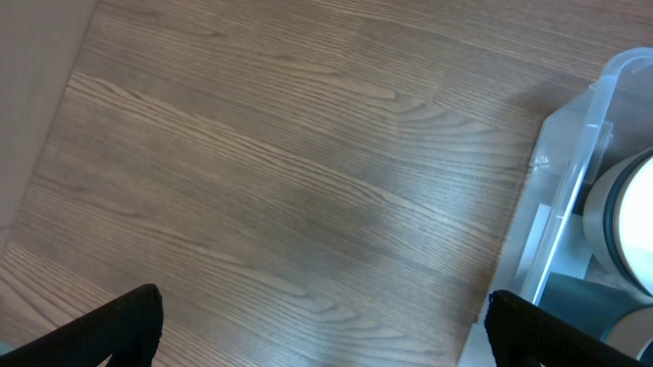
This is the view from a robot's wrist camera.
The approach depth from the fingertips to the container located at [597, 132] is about 0.192 m.
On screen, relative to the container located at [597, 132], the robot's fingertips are lower.
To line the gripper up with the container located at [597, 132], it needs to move 0.223 m to the right.
